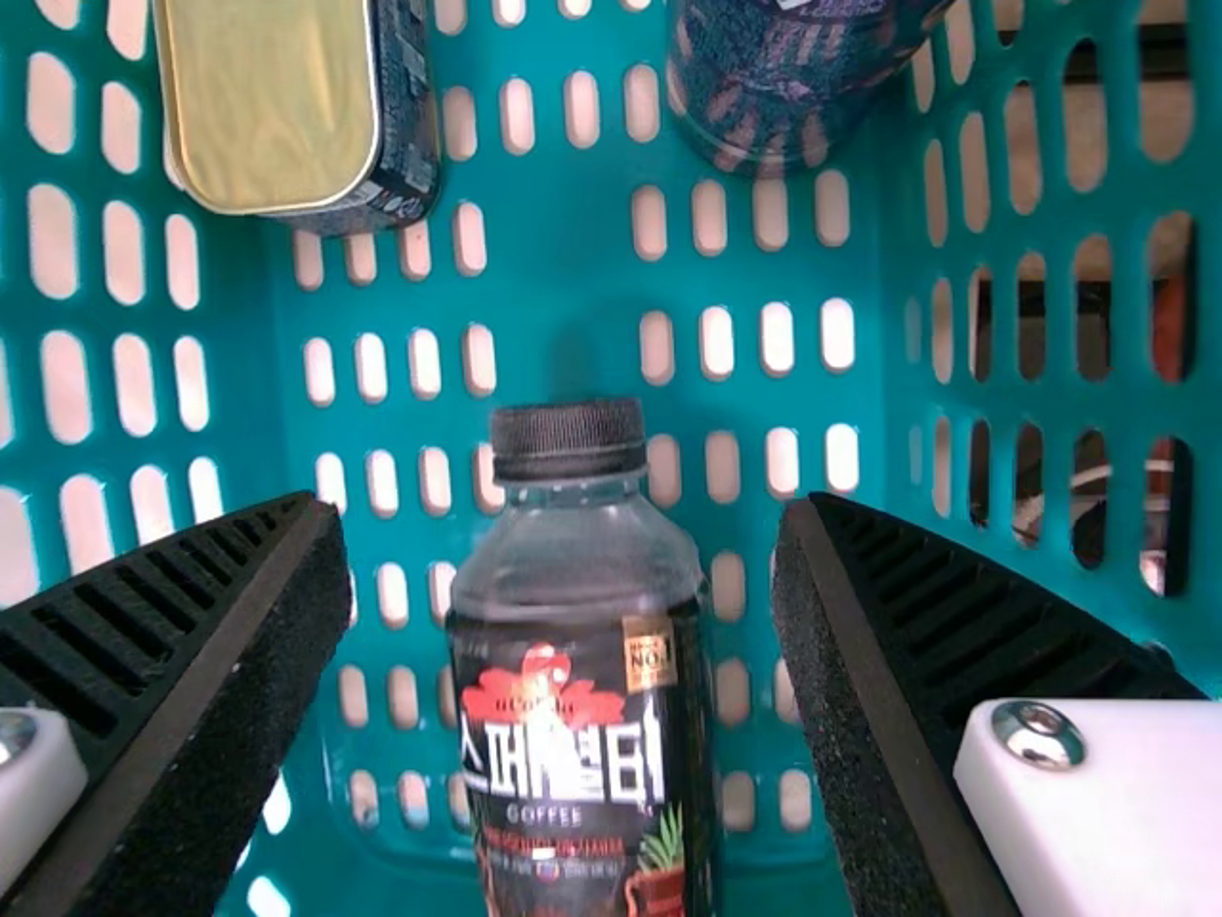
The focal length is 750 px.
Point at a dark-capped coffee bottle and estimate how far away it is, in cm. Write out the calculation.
Pixel: (556, 709)
Opposite edges: (452, 671), (702, 655)
Size in pixels = √((702 − 452)² + (671 − 655)²) = 251 px
True size ≈ 5.9 cm
Distance from the camera = focal length × true size / size in pixels = 750 × 5.9 / 251 = 17.6 cm
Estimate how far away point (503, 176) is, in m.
0.225
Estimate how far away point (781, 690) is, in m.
0.234
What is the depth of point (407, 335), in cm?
23.4
